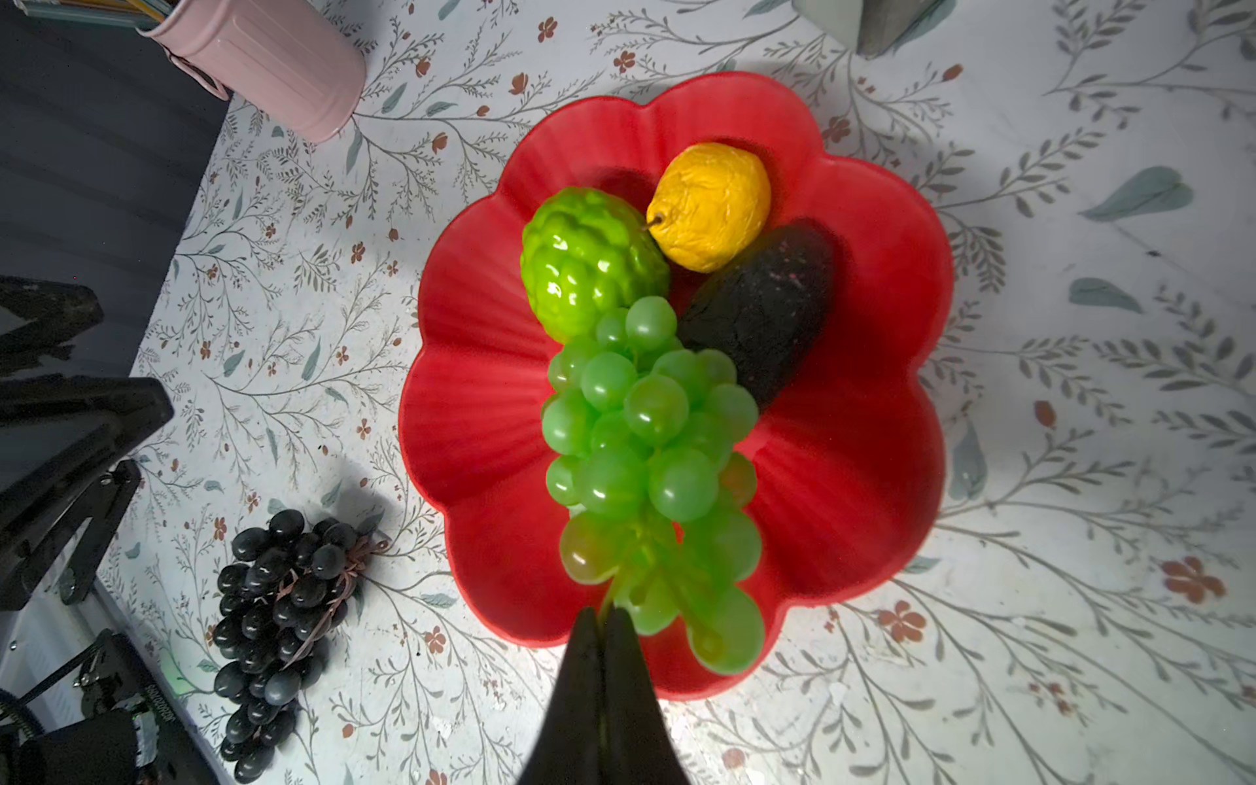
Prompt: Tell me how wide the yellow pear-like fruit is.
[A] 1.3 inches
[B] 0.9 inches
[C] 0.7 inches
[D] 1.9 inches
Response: D

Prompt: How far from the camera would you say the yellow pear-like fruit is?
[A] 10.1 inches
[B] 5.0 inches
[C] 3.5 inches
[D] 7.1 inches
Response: D

